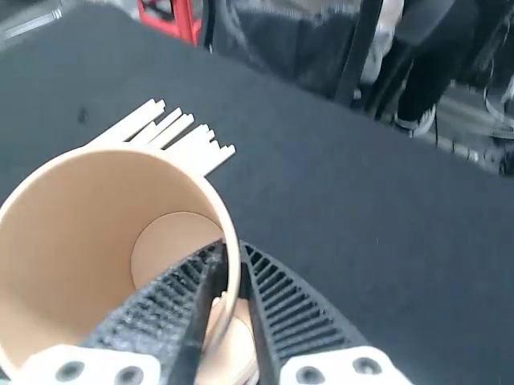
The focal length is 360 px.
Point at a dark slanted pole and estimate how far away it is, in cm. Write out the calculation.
Pixel: (366, 48)
Endpoints: (349, 48), (368, 54)
Size in pixels = √((368 - 349)² + (54 - 48)²) = 20 px
Physical size ≈ 3.7 cm
Depth = focal length · physical size / size in pixels = 360 · 3.7 / 20 = 66.6 cm
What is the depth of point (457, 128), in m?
1.304
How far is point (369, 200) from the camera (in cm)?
42.9
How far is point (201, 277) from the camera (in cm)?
11.1
